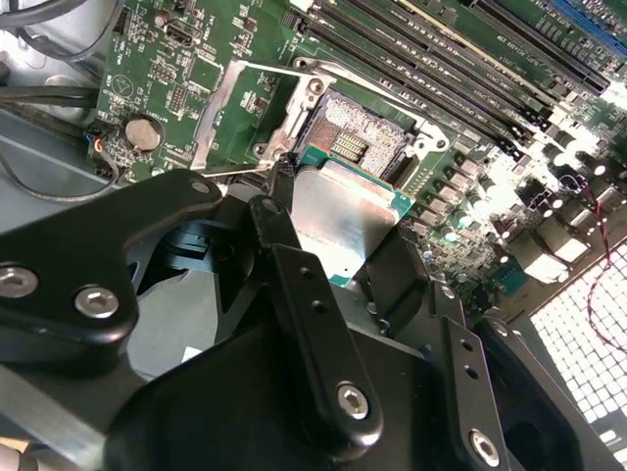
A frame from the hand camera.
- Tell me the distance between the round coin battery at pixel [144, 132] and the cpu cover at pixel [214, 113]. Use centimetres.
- ~8.1 centimetres
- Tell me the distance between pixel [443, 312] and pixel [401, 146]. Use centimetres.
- ~14.3 centimetres
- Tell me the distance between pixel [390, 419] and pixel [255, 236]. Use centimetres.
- ~5.4 centimetres
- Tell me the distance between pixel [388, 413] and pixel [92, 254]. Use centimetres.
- ~6.3 centimetres
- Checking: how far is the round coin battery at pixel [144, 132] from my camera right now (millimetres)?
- It's 228 millimetres away.
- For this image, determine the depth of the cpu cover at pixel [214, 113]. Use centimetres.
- The cpu cover at pixel [214, 113] sits about 17.1 centimetres away.
